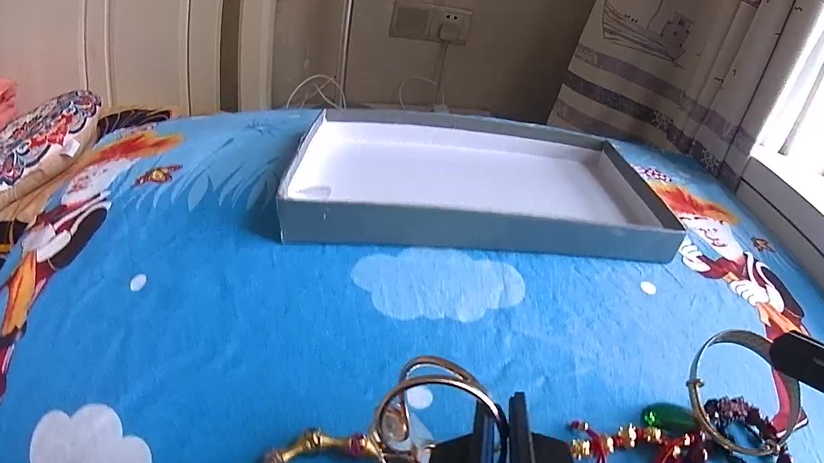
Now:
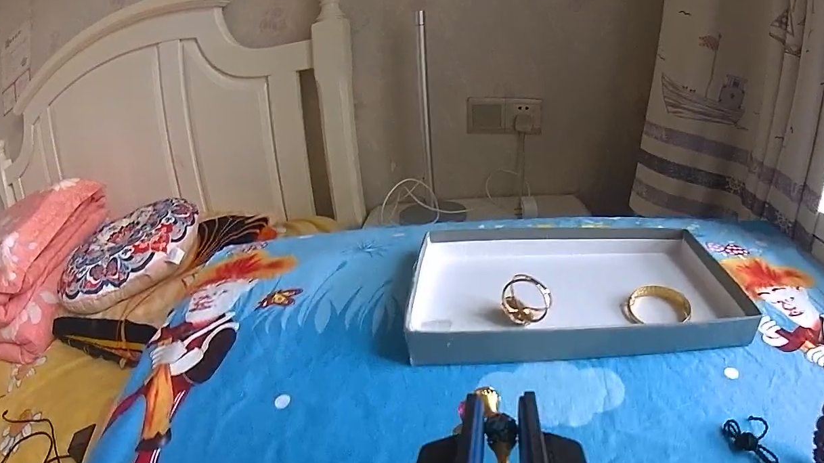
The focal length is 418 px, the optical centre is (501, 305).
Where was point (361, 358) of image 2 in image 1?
[229, 235]
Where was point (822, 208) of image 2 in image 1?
[754, 153]
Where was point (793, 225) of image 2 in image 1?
[720, 165]
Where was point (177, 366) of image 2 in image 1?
[44, 252]
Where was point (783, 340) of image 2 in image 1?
[704, 267]
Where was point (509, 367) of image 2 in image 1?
[393, 250]
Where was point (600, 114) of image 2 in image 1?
[531, 34]
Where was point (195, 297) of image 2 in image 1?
[75, 179]
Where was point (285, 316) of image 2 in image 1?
[158, 193]
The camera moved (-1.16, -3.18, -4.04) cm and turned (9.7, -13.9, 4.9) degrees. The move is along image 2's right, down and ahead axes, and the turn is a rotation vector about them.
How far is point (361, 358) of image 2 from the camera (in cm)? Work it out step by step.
Same point in image 1: (229, 235)
Lens distortion: too large to triangulate
Depth ≈ 30.8 cm
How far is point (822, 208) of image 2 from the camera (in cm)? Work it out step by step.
Same point in image 1: (754, 153)
Lens distortion: too large to triangulate
Depth ≈ 45.2 cm
